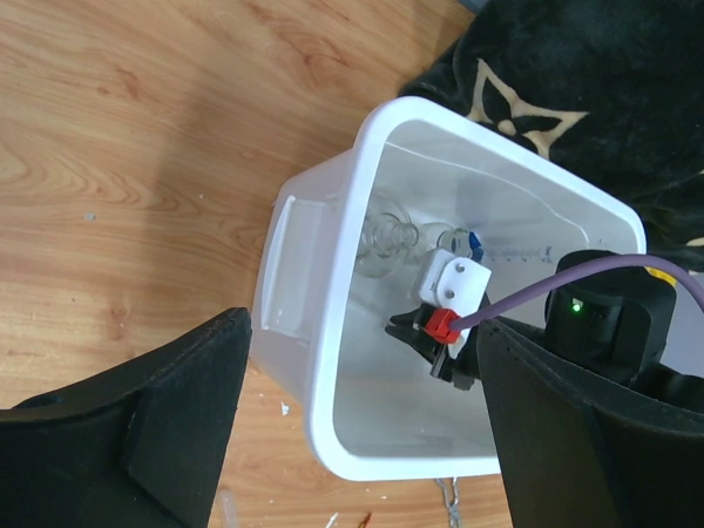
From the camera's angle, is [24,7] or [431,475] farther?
[24,7]

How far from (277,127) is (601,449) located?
0.395 m

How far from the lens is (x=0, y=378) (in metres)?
0.318

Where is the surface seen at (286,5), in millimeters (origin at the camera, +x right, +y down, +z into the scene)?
(-59, -236, 418)

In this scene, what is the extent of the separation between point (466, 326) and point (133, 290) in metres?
0.254

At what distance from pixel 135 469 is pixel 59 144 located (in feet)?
1.084

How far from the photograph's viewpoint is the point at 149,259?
14.41 inches

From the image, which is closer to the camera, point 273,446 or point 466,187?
point 466,187

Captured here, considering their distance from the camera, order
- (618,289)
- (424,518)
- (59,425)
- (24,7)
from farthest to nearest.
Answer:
(424,518), (24,7), (618,289), (59,425)

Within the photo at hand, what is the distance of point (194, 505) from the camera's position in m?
0.105

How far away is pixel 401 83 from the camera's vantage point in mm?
488

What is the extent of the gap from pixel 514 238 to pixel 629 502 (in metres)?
0.460

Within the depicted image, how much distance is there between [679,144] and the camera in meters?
0.417

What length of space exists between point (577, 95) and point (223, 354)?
42.2 cm

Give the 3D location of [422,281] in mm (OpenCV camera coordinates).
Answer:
(48, 11, 309)

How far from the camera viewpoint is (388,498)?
1.638 feet

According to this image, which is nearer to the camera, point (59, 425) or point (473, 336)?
point (59, 425)

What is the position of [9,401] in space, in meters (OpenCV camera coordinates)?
(-0.238, 0.096, 0.321)

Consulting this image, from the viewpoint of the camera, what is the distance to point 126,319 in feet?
1.175

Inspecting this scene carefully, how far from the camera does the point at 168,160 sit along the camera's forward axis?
0.371 m

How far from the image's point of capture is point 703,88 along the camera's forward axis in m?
0.369

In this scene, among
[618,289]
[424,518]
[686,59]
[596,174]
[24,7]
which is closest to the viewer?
[618,289]

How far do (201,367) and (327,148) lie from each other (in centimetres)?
36.5
